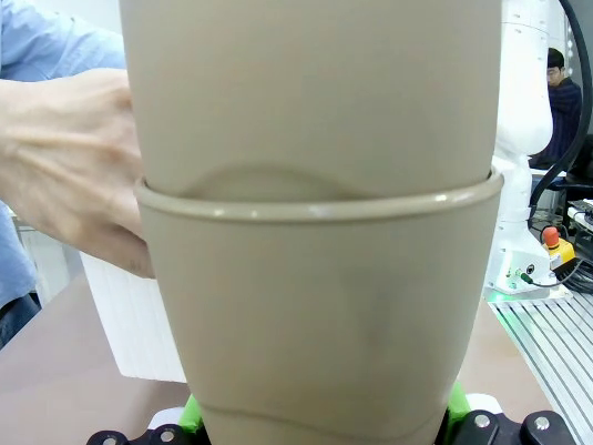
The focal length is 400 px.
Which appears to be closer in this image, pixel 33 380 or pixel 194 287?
pixel 194 287

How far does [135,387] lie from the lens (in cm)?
34.5

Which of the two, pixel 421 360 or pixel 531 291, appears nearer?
pixel 421 360

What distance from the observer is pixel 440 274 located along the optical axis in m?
0.068

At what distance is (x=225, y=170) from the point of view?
0.205 ft

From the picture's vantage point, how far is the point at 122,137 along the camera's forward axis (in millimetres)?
164

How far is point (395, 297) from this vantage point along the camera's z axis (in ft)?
0.220

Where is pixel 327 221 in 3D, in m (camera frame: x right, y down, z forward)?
(0.005, 0.000, 0.060)

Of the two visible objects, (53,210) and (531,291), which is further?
(531,291)

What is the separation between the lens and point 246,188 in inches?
2.46

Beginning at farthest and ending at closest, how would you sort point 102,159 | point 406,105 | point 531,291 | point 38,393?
1. point 531,291
2. point 38,393
3. point 102,159
4. point 406,105

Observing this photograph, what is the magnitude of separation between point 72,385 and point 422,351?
0.391m

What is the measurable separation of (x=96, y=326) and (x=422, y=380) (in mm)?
469

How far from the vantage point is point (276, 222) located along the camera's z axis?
0.061 meters

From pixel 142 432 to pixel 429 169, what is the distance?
1.084ft

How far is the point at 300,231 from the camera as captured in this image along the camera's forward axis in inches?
2.41

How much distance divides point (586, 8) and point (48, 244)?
4787 mm

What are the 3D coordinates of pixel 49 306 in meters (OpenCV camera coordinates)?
(-0.351, 0.116, 0.488)

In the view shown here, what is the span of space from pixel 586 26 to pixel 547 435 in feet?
14.258

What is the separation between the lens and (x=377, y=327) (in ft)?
0.225

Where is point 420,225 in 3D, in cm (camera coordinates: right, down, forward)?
(2.0, 0.0, 6.3)

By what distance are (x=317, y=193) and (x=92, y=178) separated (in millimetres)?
139

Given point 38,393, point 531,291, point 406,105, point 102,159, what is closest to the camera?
point 406,105
